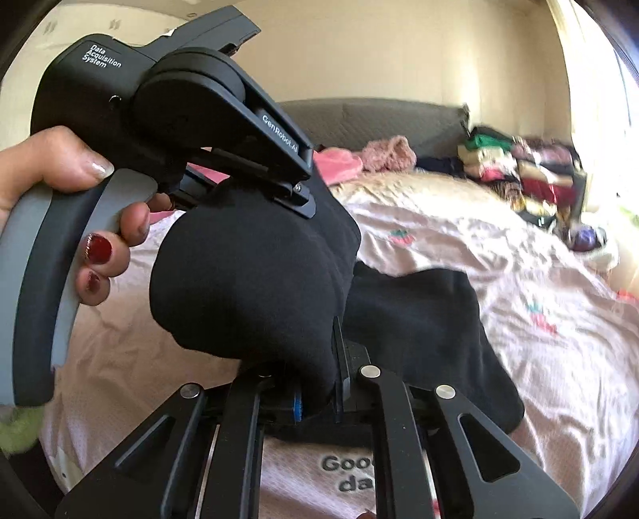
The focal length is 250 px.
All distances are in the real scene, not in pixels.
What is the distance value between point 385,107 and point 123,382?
7.212ft

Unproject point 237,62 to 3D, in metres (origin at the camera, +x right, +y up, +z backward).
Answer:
(-0.847, 2.117, -1.853)

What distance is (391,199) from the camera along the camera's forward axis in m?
0.797

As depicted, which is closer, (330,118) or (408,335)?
(408,335)

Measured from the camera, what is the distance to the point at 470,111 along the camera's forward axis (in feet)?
5.200

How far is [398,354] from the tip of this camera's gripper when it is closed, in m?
0.089

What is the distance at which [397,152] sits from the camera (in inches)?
59.13

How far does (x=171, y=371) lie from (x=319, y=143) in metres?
2.042

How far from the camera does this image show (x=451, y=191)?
992mm

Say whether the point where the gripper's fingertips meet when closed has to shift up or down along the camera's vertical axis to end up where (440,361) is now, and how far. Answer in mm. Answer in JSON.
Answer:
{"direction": "down", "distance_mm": 45}

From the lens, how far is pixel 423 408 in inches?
2.39

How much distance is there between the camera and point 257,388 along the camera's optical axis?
0.067 m

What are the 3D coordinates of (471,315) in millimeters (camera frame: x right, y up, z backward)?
(152, -52, -203)

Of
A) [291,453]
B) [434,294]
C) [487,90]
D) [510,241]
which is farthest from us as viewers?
[487,90]

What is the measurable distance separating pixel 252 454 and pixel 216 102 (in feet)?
0.330

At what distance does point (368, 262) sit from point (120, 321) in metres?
0.368

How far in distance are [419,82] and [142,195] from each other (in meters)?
2.414

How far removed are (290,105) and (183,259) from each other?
2312 mm

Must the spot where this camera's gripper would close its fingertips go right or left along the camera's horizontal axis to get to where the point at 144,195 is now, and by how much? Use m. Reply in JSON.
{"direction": "left", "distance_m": 0.069}

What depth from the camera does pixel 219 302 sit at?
0.217 ft

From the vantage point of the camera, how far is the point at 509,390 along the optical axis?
127 mm

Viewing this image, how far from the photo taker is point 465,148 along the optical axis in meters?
1.506

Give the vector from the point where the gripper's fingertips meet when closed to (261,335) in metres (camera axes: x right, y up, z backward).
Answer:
(-0.018, 0.015, 0.059)

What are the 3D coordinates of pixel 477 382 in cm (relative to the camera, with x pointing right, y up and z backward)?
(12.8, -9.6, -14.8)

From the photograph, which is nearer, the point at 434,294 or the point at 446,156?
the point at 434,294

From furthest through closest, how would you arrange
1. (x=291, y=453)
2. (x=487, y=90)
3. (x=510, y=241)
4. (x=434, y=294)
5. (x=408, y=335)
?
(x=487, y=90) > (x=510, y=241) > (x=434, y=294) > (x=408, y=335) > (x=291, y=453)

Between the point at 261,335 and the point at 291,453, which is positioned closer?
the point at 261,335
